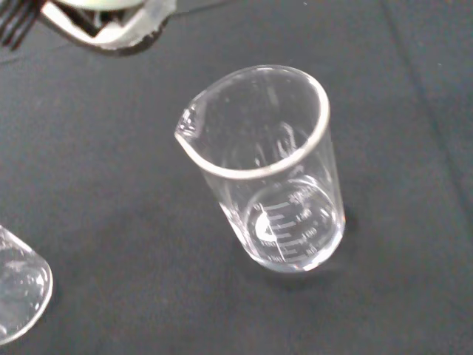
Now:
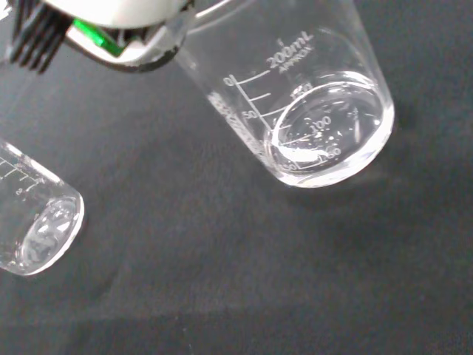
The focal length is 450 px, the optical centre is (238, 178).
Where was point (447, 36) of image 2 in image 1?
[374, 157]
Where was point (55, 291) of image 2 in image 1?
out of view
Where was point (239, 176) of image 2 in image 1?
[218, 255]
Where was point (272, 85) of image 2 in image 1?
[286, 209]
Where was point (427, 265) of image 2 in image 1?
[380, 338]
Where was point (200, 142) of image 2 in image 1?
[173, 218]
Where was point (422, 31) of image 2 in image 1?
[355, 149]
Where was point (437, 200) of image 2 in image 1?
[382, 287]
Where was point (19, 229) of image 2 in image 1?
out of view
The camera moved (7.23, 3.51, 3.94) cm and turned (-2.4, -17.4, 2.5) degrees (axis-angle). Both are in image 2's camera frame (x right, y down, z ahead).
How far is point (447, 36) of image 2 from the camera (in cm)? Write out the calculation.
Match in image 1: (374, 157)
Lens distortion: small
Without the rotation = (374, 157) rotated by (2.4, 17.4, -2.5) degrees = (543, 123)
Parallax in x = 543 - 447 = 96 px
Pixels from centre = 543 - 238 = 305 px
Depth = (focal length * move right - pixels from centre * move ahead) / parallax = (450 * 7.23 - 305 * 3.94) / 96 = (3253.5 - 1201.7) / 96 = 2051.8 / 96 = 21.4 cm
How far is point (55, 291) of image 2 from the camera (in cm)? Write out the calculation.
Match in image 1: out of view, so can't triangulate
Depth by eye: about 25.6 cm
